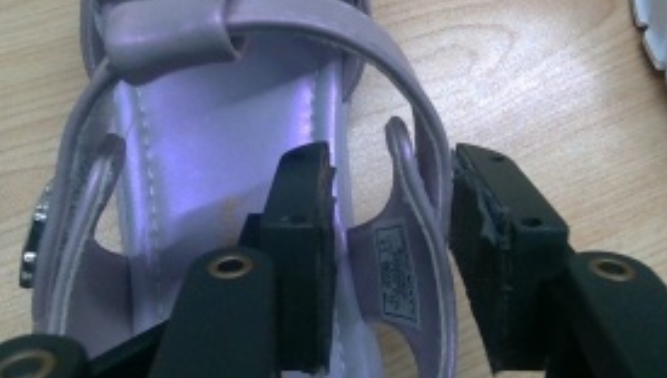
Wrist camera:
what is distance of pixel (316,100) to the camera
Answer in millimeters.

129 millimeters or so.

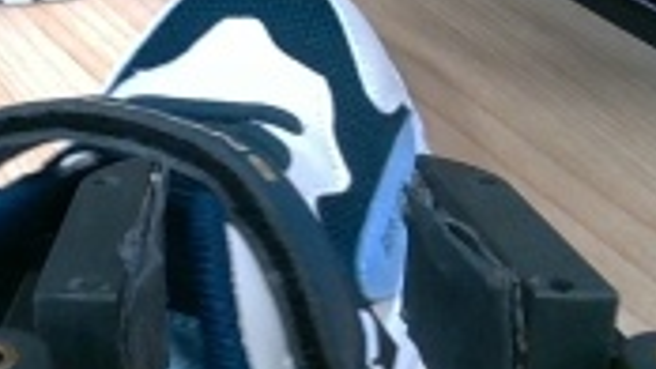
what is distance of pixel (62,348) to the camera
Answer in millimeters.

71 millimeters or so.

